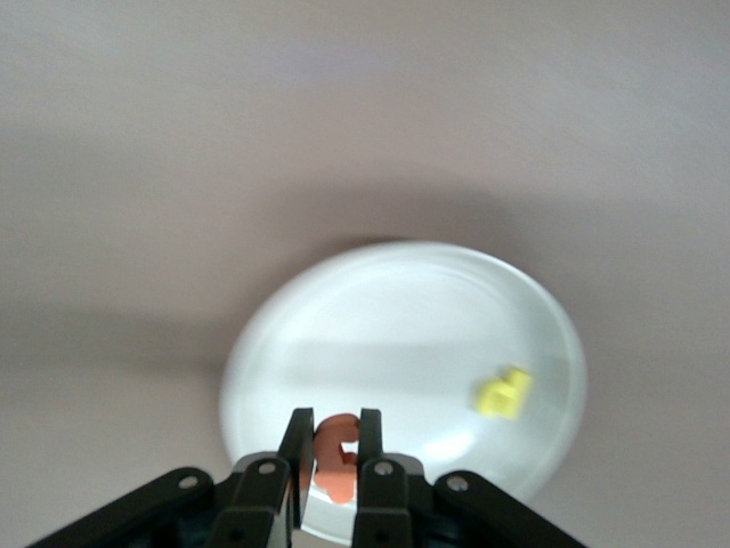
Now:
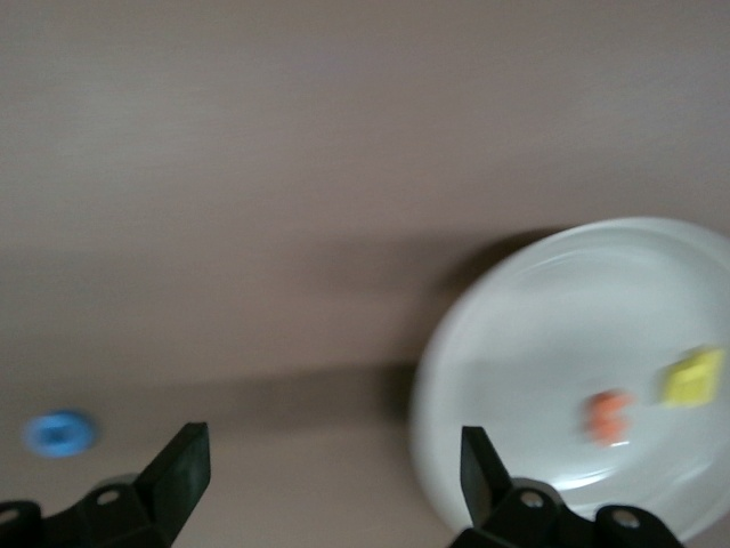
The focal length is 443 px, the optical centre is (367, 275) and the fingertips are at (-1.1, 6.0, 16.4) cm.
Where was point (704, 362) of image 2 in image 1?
[514, 385]
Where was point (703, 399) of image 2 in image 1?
[509, 414]
